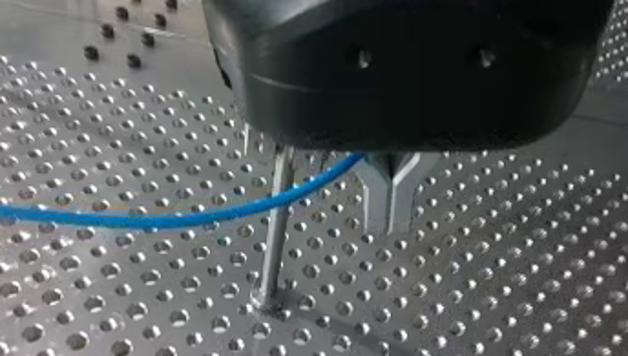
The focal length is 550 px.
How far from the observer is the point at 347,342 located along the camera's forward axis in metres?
0.275

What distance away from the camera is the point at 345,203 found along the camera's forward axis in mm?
341

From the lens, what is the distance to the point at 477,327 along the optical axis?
29.0 cm

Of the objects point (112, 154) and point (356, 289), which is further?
point (112, 154)

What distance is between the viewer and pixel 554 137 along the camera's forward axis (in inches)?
16.56

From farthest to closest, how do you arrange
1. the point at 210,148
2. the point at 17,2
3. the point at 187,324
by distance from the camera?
the point at 17,2, the point at 210,148, the point at 187,324

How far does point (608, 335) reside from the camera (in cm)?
29.7

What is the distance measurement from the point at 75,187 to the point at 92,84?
9.7 centimetres

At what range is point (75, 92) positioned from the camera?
0.382 metres

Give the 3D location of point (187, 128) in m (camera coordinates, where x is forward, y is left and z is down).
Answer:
(0.370, 0.083, -0.032)

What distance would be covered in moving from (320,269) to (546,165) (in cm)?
19.8

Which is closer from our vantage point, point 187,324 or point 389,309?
point 187,324

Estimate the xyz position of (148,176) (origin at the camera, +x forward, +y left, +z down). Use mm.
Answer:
(336, 98, -1)

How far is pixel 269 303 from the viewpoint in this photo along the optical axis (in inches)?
11.13

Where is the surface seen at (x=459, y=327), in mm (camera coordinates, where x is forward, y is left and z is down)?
(290, -77, 79)

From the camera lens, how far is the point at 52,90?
383 mm

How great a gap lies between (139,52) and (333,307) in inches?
9.93

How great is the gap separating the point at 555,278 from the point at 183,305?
211 mm

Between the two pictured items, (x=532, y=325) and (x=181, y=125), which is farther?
(x=181, y=125)

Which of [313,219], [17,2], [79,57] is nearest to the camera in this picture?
[313,219]

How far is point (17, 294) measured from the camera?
0.890 feet

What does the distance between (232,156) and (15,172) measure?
0.401 feet

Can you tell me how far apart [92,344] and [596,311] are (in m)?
0.265
